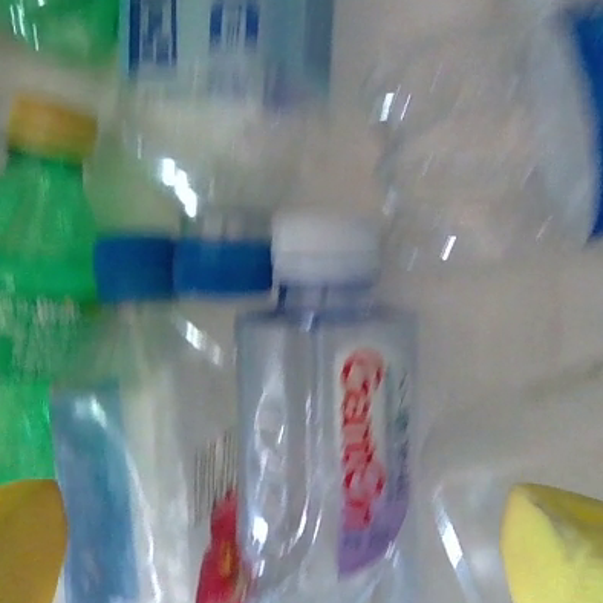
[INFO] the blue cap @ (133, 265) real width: 1 in
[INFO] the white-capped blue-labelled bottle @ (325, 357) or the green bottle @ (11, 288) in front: the white-capped blue-labelled bottle
